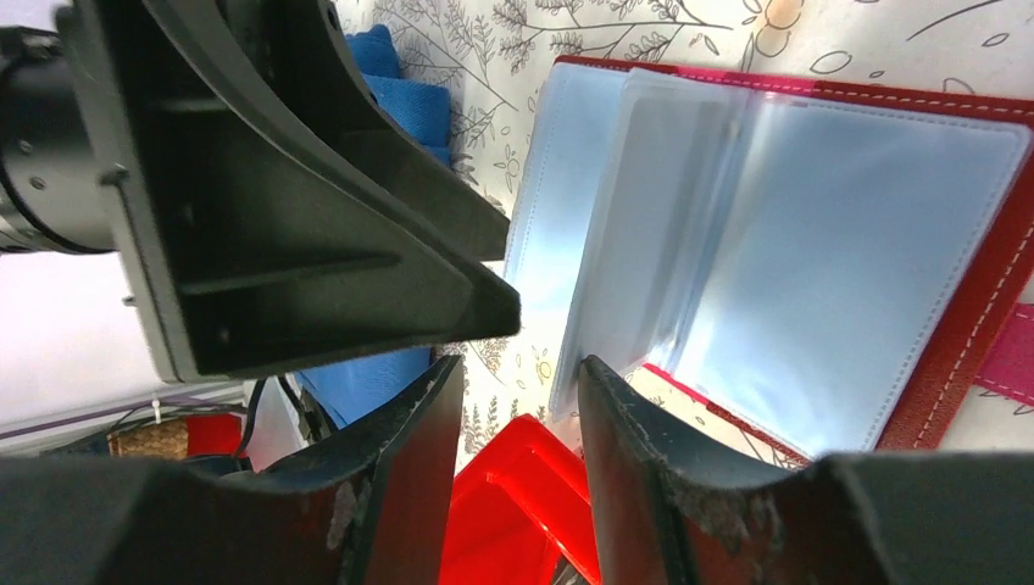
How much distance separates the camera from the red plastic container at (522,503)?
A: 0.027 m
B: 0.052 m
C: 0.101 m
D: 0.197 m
D: 0.197 m

